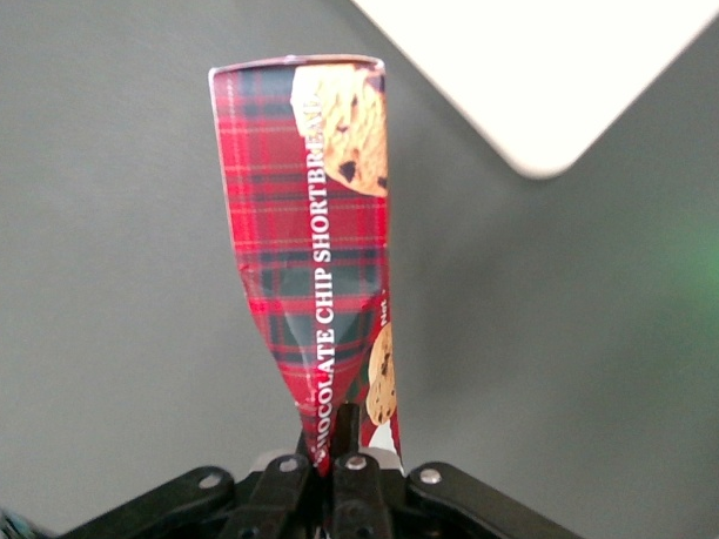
> What is the distance between the camera and the spot at (576, 134)?
The spot at (576, 134) sits 31.6 cm from the camera.
> which is deeper the spot at (644, 386) or the spot at (362, 129)
Of the spot at (644, 386) and the spot at (362, 129), the more remote from the camera is the spot at (644, 386).
> What depth would a depth sensor at the camera report for the spot at (468, 268)?
From the viewpoint of this photo, the spot at (468, 268) is 34.4 cm away.
